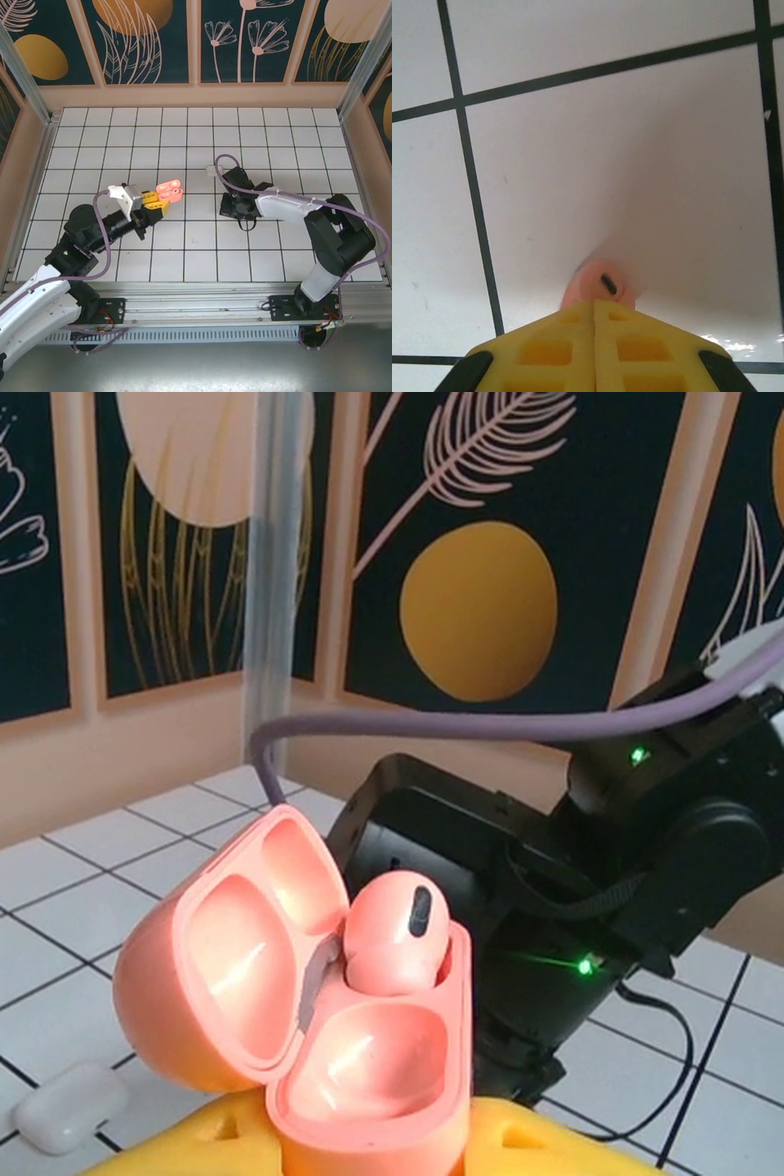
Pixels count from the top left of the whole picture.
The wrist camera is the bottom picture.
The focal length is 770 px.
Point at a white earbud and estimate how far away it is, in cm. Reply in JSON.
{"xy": [398, 936], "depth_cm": 10.5}
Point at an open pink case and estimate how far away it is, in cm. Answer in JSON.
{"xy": [364, 1114], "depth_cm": 8.4}
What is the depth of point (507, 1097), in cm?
31.6
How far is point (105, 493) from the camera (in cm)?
69.5
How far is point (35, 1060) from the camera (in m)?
0.477
